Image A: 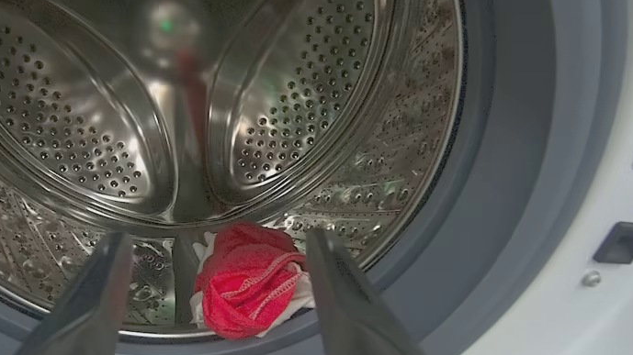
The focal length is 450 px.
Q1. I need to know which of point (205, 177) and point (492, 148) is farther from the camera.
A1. Point (205, 177)

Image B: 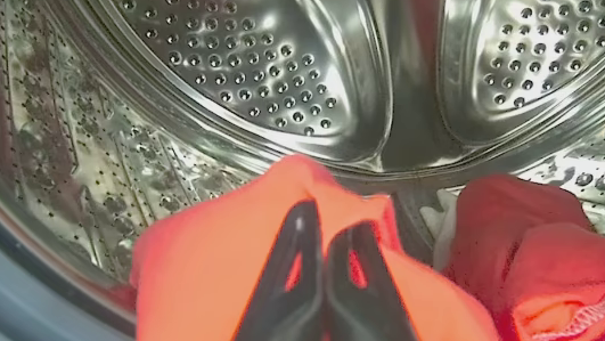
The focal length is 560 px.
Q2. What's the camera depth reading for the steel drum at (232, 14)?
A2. 40 centimeters

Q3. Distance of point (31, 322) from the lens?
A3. 17 centimeters

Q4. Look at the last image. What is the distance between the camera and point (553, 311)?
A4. 18 centimeters

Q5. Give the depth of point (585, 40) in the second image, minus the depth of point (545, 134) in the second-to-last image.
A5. 21 centimeters

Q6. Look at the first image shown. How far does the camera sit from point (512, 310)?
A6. 24 centimeters

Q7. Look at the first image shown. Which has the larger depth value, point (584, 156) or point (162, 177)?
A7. Point (162, 177)

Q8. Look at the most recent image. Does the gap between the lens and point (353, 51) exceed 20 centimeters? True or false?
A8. True

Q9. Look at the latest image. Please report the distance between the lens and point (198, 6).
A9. 40 centimeters

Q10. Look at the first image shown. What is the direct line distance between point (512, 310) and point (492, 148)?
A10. 8 centimeters

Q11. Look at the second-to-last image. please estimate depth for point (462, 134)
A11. 23 centimeters

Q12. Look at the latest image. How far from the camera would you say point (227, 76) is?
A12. 43 centimeters

